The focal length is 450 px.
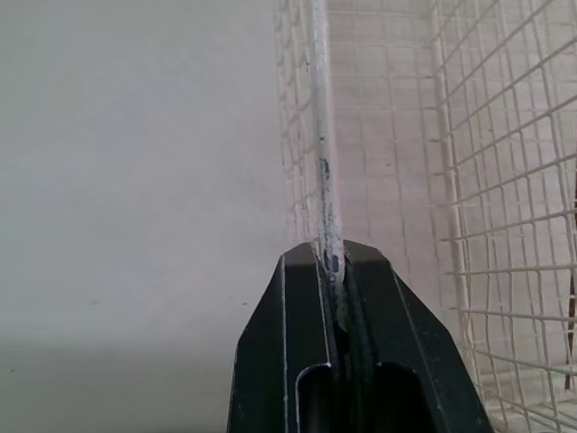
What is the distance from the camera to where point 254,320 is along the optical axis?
0.226ft

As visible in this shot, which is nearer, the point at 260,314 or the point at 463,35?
the point at 260,314

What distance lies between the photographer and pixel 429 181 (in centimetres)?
19.9

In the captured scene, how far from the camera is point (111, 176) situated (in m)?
0.181

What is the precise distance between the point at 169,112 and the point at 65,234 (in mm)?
65

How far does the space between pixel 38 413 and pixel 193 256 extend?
8.2cm

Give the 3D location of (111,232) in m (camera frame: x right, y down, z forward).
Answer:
(-0.072, 0.006, 0.178)

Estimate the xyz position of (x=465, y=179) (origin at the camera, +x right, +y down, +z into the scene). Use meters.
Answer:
(0.080, -0.017, 0.201)

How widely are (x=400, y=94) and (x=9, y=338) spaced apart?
0.193 m

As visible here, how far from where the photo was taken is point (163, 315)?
17.5 cm

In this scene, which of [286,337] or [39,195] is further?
[39,195]

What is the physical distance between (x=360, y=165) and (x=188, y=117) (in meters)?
0.077

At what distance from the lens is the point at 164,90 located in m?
0.190

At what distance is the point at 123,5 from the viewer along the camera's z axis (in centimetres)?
19.2

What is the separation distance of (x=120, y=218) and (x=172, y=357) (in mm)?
59

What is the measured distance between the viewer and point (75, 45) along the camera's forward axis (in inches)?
7.35

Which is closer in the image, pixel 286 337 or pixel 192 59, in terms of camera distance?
pixel 286 337

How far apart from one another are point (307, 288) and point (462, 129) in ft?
0.532

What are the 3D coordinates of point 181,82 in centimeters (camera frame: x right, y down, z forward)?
(-4.6, -5.7, 19.1)

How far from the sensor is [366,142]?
0.654 feet

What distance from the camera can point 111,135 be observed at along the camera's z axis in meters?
0.184
